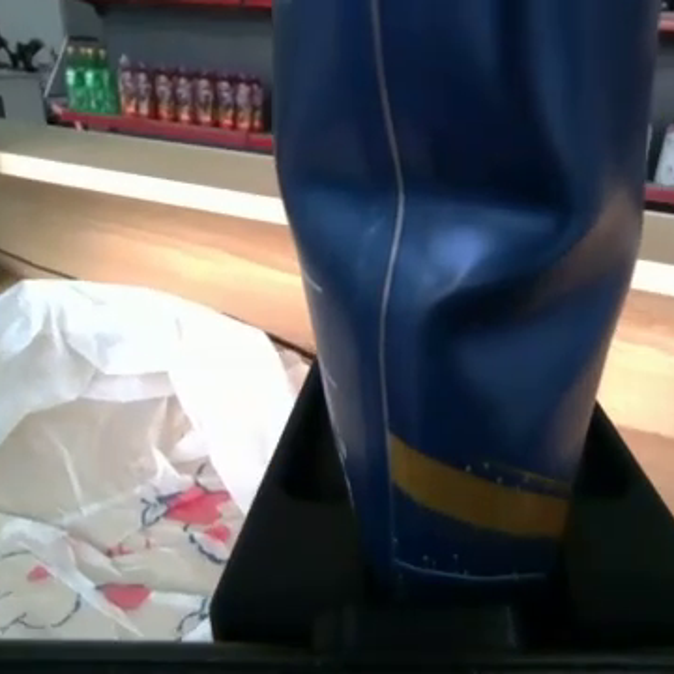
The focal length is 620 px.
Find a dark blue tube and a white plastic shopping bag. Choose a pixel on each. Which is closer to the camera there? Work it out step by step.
Dark blue tube: pixel (463, 103), depth ~ 4.5 cm
White plastic shopping bag: pixel (27, 495), depth ~ 39.9 cm
Depths: 4.5 < 39.9
Closer: dark blue tube
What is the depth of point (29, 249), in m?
0.683
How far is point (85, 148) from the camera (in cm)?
51.2
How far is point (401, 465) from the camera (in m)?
0.061
